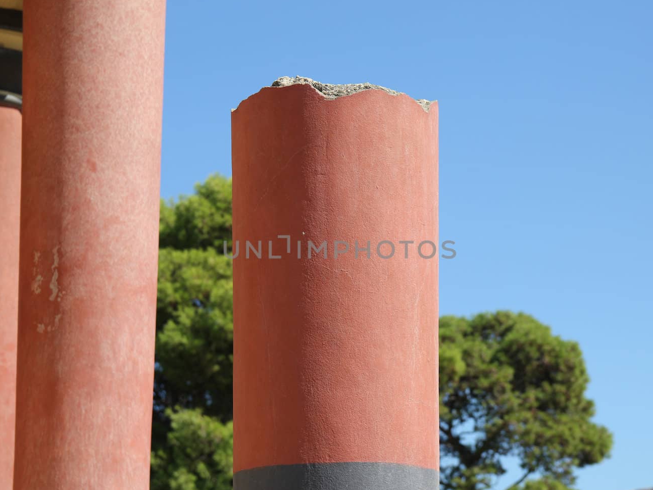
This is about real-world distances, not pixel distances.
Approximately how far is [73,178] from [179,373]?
15580 mm

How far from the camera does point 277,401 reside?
6.31 metres

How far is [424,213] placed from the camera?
22.2 ft

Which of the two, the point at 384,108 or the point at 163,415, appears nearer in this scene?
the point at 384,108

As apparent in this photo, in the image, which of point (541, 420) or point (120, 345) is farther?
point (541, 420)

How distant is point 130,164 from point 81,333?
1014mm

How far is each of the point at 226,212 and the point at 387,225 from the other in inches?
686

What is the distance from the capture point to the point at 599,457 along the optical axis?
2418cm

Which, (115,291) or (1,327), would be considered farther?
(1,327)

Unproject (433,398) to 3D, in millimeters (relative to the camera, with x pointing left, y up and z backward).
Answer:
(-664, -954, -6616)

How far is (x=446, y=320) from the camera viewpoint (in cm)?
2636

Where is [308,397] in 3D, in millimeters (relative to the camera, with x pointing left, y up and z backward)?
(103, -889, -6211)

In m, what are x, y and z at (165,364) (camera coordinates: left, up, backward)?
(3.20, -2.38, -21.30)

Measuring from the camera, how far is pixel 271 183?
6.62 m

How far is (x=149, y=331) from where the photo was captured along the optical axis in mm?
6045

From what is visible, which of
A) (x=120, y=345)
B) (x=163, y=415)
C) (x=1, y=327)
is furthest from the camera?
(x=163, y=415)

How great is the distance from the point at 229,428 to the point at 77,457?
1469 cm

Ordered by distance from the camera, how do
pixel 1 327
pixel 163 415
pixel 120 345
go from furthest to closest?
pixel 163 415 → pixel 1 327 → pixel 120 345

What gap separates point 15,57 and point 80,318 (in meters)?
4.95

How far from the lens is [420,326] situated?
6.56 m

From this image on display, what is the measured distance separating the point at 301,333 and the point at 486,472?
59.4 feet

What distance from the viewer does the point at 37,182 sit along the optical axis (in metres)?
6.12

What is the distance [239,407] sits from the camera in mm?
6606
